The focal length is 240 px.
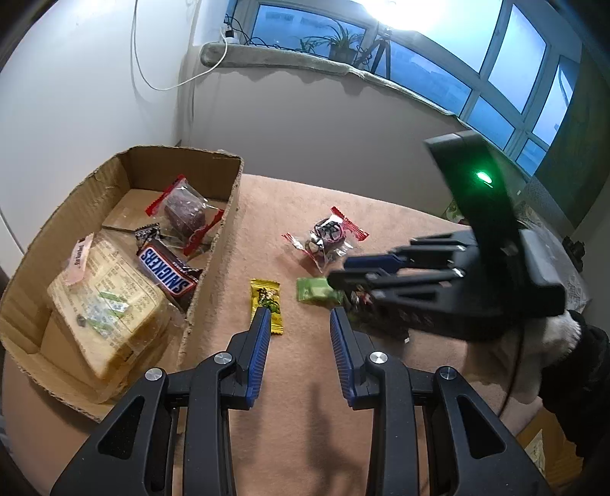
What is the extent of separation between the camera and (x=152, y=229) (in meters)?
0.19

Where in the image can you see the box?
(214, 267)

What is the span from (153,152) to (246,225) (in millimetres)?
151

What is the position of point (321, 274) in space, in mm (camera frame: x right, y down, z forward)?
(21, 21, 239)

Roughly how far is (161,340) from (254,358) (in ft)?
0.34

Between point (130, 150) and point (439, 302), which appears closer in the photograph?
point (439, 302)

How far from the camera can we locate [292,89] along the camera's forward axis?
0.56m

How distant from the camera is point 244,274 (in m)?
0.22

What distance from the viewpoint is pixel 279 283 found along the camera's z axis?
219 millimetres

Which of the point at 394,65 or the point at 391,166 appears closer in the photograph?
the point at 391,166

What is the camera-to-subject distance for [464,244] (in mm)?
145

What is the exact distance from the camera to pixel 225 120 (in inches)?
24.14

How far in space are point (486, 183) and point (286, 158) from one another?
28.50 inches

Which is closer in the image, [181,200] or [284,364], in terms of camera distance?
[284,364]

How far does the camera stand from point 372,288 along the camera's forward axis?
0.489 feet

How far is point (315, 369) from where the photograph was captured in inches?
6.77

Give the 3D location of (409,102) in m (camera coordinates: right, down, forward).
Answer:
(0.346, -0.483, 0.576)

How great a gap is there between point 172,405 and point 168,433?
12 millimetres
